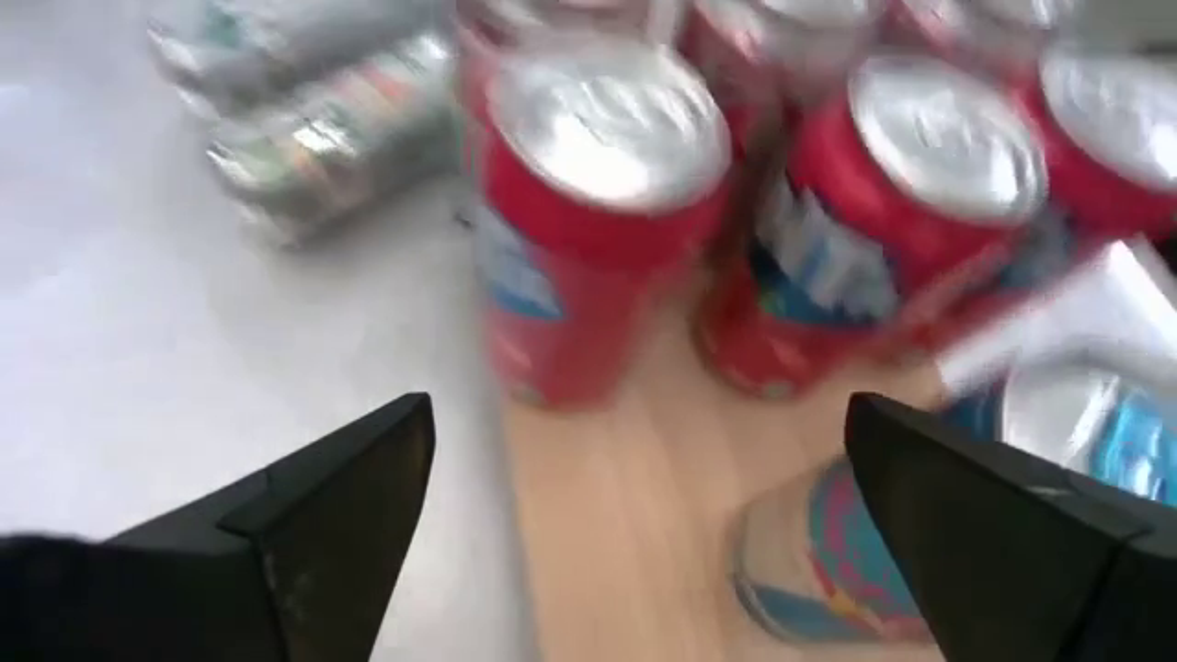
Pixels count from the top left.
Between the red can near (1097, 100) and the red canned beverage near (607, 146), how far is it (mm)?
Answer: I get 158 millimetres.
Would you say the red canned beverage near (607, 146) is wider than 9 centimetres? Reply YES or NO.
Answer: NO.
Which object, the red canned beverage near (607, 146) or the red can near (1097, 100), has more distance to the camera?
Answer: The red can is farther.
